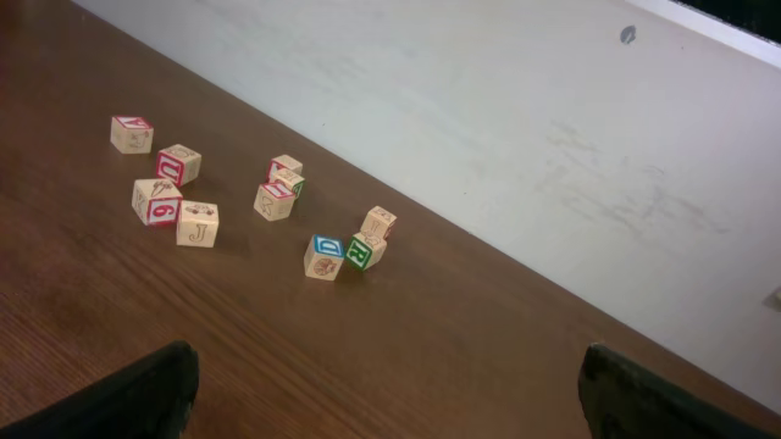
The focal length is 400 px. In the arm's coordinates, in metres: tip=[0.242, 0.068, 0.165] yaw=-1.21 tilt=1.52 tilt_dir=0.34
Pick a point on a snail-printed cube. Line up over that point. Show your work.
Snail-printed cube: pixel (155, 193)
Going straight down, the gripper lands: below the picture
Offset right in the picture ≈ -0.163 m
Offset up in the picture ≈ 0.248 m
Picture right, in the arm's axes = (cos(yaw), sin(yaw)) = (cos(-1.21), sin(-1.21)) = (0.353, -0.936)
Picture up, in the arm's axes = (-sin(yaw), cos(yaw)) = (0.936, 0.353)
Move = offset right * picture right + offset up * picture up = -0.163 * (0.353, -0.936) + 0.248 * (0.936, 0.353) = (0.175, 0.240) m
New position = tip + move = (0.242, 0.068) + (0.175, 0.240) = (0.417, 0.308) m
Distance to move = sqrt(0.175^2 + 0.240^2) = 0.297 m
Lined up before moving (within 0.02 m)? 0.297 >= 0.02, so no
